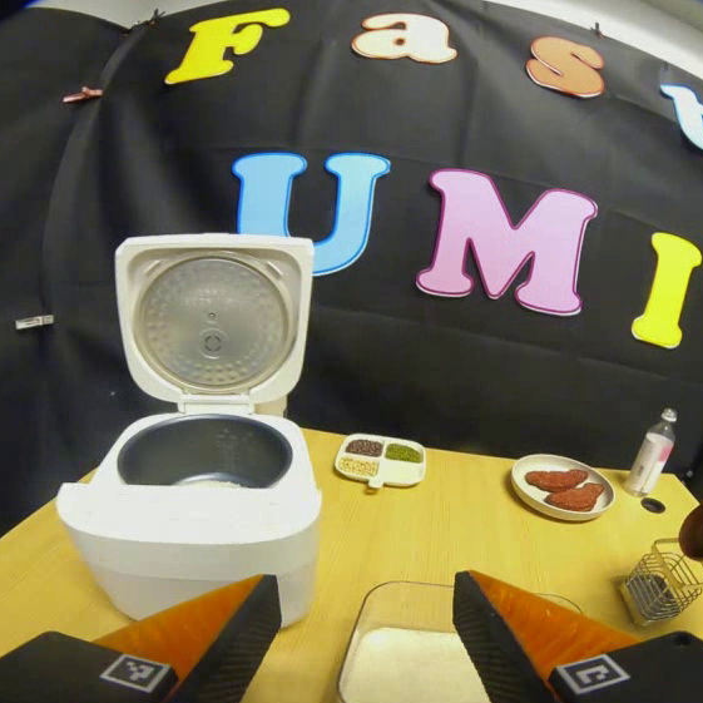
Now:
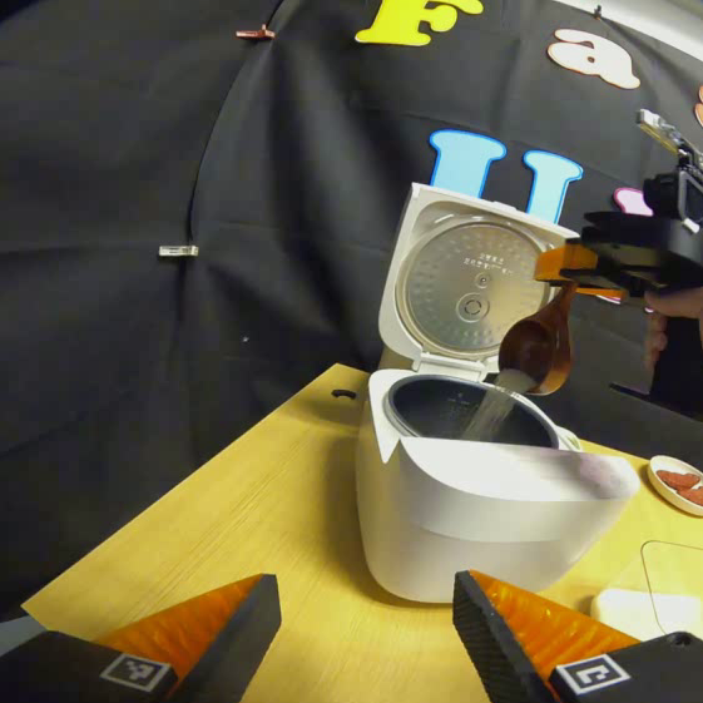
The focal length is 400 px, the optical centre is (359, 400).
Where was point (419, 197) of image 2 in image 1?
[123, 252]
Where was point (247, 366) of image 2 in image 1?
[117, 415]
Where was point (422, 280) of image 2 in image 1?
[154, 325]
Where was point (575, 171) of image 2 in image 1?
[383, 165]
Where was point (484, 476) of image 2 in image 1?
[105, 519]
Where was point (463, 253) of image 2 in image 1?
[180, 293]
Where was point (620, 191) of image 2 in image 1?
[436, 174]
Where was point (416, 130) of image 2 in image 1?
[220, 163]
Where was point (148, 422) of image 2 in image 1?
[43, 476]
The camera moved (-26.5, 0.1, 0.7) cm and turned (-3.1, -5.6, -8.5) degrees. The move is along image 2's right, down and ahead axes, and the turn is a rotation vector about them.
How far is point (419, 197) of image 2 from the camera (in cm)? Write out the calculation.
Same point in image 1: (123, 252)
Lens distortion: too large to triangulate
Depth by eye ≈ 37.7 cm
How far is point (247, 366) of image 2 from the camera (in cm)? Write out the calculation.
Same point in image 1: (117, 415)
Lens distortion: too large to triangulate
Depth by eye ≈ 97.1 cm
